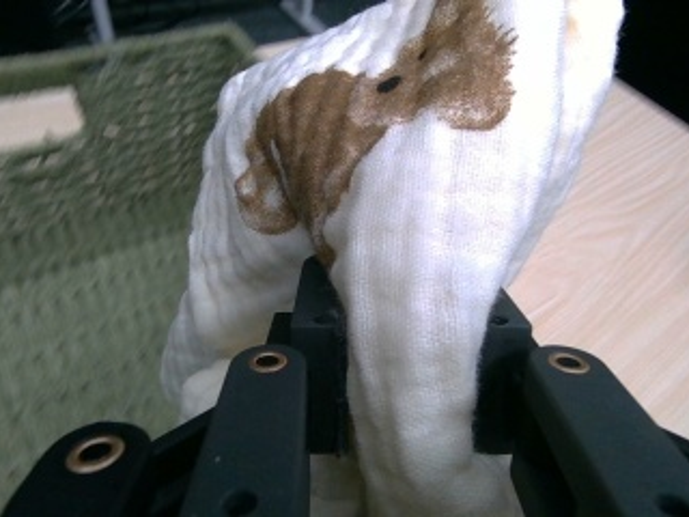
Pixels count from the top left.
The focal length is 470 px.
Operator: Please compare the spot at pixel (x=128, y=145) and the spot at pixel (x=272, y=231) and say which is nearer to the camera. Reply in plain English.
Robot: Checking the spot at pixel (x=128, y=145) against the spot at pixel (x=272, y=231), the one with less depth is the spot at pixel (x=272, y=231).
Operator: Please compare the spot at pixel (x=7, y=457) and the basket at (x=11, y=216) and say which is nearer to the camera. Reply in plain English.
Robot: Checking the spot at pixel (x=7, y=457) against the basket at (x=11, y=216), the one with less depth is the spot at pixel (x=7, y=457).
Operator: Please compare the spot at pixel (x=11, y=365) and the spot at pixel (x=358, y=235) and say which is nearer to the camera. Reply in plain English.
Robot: Checking the spot at pixel (x=11, y=365) against the spot at pixel (x=358, y=235), the one with less depth is the spot at pixel (x=358, y=235).
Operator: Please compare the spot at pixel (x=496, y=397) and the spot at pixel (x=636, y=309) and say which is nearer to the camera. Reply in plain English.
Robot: Checking the spot at pixel (x=496, y=397) against the spot at pixel (x=636, y=309), the one with less depth is the spot at pixel (x=496, y=397).
